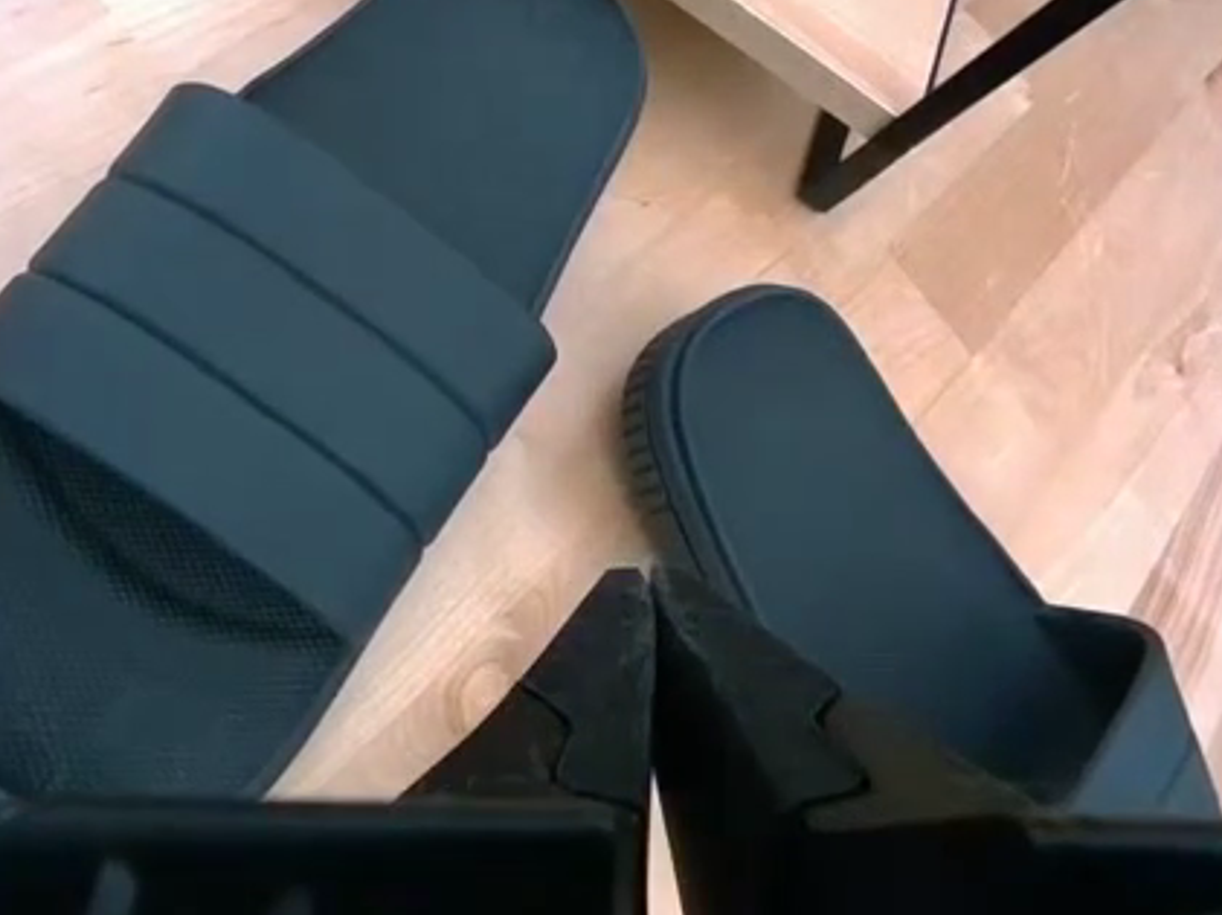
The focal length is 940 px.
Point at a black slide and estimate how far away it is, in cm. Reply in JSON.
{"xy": [227, 396], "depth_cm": 16.8}
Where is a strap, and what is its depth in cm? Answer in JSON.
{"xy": [53, 355], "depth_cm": 16.2}
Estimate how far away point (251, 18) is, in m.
0.251
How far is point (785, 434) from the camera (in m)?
0.239
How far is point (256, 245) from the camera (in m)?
0.175
